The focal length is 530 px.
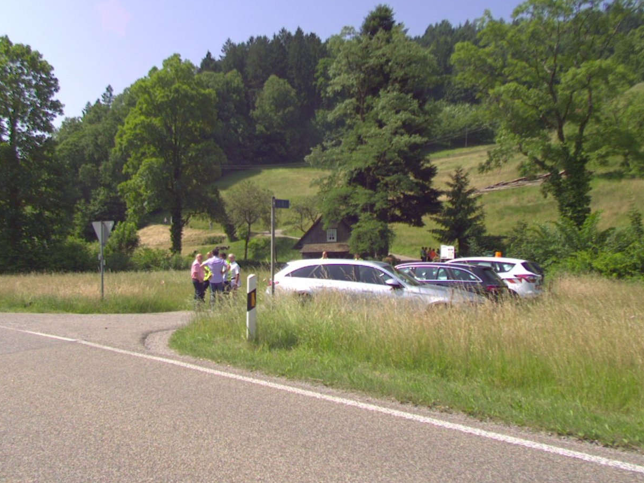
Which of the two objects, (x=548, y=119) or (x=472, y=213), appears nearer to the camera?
(x=548, y=119)

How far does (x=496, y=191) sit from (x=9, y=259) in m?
58.7

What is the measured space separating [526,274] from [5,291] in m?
15.4

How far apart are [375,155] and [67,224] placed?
26444mm

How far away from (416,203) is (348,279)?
4010 centimetres

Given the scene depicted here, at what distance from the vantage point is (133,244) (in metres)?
58.5

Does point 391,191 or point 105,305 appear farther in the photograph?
point 391,191

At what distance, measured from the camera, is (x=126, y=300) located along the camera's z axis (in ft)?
47.7

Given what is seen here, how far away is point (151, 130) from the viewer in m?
49.4

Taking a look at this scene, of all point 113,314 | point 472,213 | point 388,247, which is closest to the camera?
point 113,314

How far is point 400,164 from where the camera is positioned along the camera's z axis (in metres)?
45.0

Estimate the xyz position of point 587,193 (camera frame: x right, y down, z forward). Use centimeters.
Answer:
(1891, -340, 4012)

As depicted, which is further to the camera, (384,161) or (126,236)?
(126,236)

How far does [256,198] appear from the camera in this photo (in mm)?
68357

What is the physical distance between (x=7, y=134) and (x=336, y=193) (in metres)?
27.1

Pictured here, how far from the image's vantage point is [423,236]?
60326mm

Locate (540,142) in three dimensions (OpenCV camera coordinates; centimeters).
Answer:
(1567, -700, 4011)

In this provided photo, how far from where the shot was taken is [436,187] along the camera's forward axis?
1813 inches

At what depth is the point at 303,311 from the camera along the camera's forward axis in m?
8.45

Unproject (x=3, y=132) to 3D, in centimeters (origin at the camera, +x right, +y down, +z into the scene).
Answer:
(-2601, -866, 4111)

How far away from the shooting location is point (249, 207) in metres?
67.2

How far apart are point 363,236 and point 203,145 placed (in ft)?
59.4

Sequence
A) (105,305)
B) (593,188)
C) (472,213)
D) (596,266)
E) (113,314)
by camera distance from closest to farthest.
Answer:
1. (113,314)
2. (105,305)
3. (596,266)
4. (593,188)
5. (472,213)
